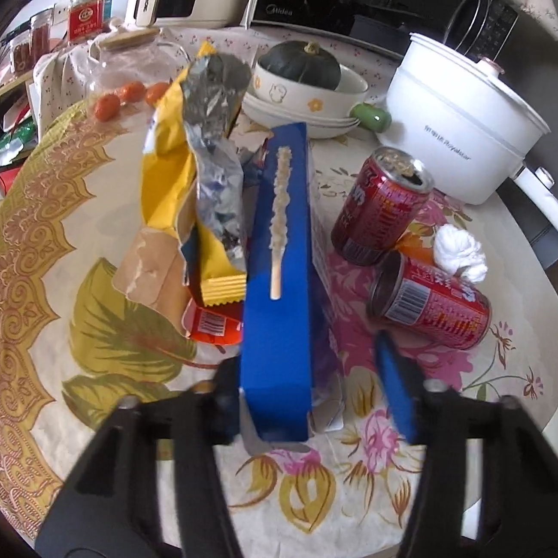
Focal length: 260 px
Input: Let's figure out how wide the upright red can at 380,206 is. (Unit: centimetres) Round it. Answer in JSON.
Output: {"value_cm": 5}
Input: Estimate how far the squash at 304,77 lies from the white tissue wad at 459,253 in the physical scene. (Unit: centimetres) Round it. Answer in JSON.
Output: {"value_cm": 24}
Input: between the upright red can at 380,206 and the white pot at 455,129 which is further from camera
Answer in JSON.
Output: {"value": "white pot"}
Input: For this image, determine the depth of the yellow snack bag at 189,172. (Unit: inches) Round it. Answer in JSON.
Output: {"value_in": 3}
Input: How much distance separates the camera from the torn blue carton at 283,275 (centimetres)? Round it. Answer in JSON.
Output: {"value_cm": 9}
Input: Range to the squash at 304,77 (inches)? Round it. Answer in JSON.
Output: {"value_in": 9}
